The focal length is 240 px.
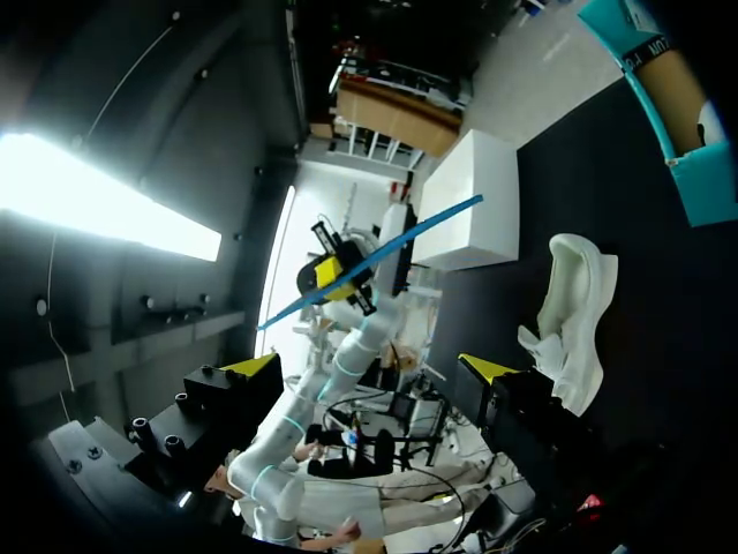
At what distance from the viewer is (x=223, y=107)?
246.4cm

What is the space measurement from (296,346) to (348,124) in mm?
4455

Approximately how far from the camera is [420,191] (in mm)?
4325

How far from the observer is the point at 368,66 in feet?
7.709

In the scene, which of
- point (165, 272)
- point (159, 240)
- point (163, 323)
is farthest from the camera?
point (165, 272)

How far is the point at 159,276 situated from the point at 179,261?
18.15 inches

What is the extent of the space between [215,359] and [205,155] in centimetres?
391.7

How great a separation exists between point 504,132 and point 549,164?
1.875 metres

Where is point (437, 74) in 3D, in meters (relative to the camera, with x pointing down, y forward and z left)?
(-2.682, 2.433, -0.929)

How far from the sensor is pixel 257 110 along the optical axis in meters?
3.341

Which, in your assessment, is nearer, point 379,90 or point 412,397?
point 412,397

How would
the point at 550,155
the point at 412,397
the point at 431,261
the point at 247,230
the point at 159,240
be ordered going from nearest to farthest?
the point at 550,155
the point at 431,261
the point at 159,240
the point at 412,397
the point at 247,230

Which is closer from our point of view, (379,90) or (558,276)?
(558,276)

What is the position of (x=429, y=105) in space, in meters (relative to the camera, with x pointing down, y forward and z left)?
(-2.243, 2.687, -0.813)

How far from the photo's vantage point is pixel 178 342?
2.285 metres

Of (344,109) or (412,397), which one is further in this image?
(344,109)

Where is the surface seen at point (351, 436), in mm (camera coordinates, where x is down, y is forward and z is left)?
(1354, 1670, 150)

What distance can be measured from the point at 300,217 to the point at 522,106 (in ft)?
14.537

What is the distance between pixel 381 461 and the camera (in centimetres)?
186.3

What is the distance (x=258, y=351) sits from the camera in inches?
180.90

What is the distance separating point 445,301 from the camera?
31.96 inches

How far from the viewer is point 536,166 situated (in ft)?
1.398

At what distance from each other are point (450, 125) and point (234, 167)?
3564 millimetres
